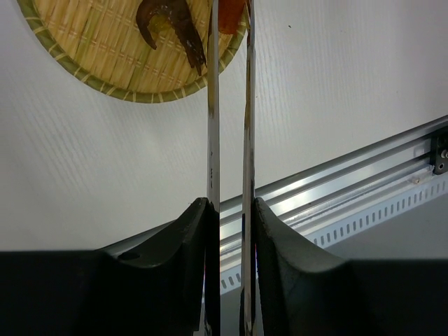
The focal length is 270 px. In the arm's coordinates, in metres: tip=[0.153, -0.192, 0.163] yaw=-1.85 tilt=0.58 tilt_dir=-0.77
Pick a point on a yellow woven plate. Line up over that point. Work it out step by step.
Yellow woven plate: pixel (98, 52)
Going straight down, the gripper lands at: (188, 137)
Error right in the image ~ -0.072 m
Error up in the image ~ 0.082 m
Image right, in the arm's axes = (cos(yaw), sin(yaw)) = (cos(-1.85), sin(-1.85)) = (-0.276, -0.961)
Image up, in the arm's axes = (-sin(yaw), cos(yaw)) = (0.961, -0.276)
Move = error right * image right + error up * image up = -0.072 * (-0.276, -0.961) + 0.082 * (0.961, -0.276) = (0.099, 0.047) m
Goal = tip + move = (0.153, -0.192) + (0.099, 0.047) = (0.252, -0.145) m
Length of the move = sqrt(0.099**2 + 0.047**2) = 0.110 m
Lined up already (within 0.02 m)? 0.110 >= 0.02, so no
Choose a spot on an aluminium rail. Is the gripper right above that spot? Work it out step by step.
Aluminium rail: pixel (364, 189)
Going straight down, the gripper lands at: (188, 137)
Error right in the image ~ 0.242 m
Error up in the image ~ -0.096 m
Image right, in the arm's axes = (cos(yaw), sin(yaw)) = (cos(-1.85), sin(-1.85)) = (-0.276, -0.961)
Image up, in the arm's axes = (-sin(yaw), cos(yaw)) = (0.961, -0.276)
Move = error right * image right + error up * image up = 0.242 * (-0.276, -0.961) + (-0.096) * (0.961, -0.276) = (-0.159, -0.206) m
Goal = tip + move = (0.153, -0.192) + (-0.159, -0.206) = (-0.006, -0.398) m
Length of the move = sqrt((-0.159)**2 + (-0.206)**2) = 0.260 m
Lined up (within 0.02 m)? 0.260 >= 0.02, so no
